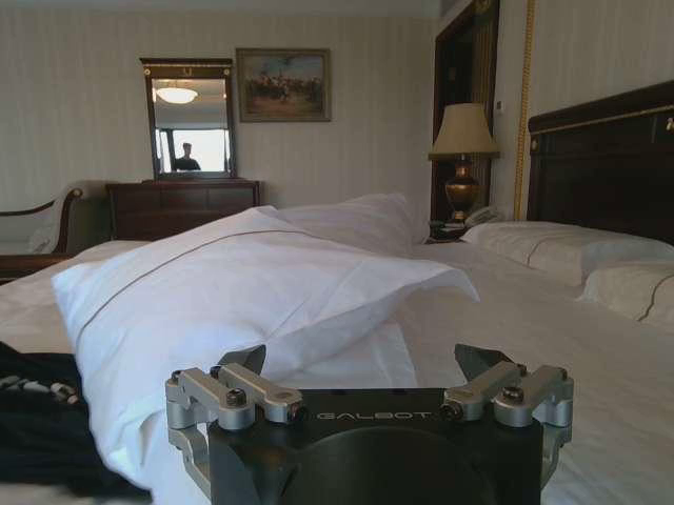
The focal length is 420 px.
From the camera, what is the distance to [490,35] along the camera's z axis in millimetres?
2590

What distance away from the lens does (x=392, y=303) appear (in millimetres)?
369

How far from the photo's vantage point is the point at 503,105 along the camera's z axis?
2.486 metres

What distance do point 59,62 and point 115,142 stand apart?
73.2 cm

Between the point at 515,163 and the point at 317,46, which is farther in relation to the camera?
the point at 317,46

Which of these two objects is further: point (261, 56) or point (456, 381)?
point (261, 56)

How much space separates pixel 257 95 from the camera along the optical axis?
356.2 centimetres

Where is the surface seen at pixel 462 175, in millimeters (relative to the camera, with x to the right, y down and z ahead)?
(769, -518, 2570)

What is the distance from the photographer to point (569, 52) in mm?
1893

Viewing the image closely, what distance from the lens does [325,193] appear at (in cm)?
379.9

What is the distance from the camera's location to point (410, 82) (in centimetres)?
368.6

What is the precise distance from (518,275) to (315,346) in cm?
118.9

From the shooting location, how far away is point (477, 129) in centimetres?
242.2

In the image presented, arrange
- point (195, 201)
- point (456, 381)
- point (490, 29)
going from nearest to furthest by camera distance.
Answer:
point (456, 381) < point (490, 29) < point (195, 201)

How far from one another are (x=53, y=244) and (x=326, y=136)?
90.65 inches

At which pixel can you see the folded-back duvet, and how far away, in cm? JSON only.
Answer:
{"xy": [262, 284], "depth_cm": 37.3}

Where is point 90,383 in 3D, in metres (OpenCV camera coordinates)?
(-0.246, 0.124, 0.408)

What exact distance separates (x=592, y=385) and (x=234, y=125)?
11.478 ft
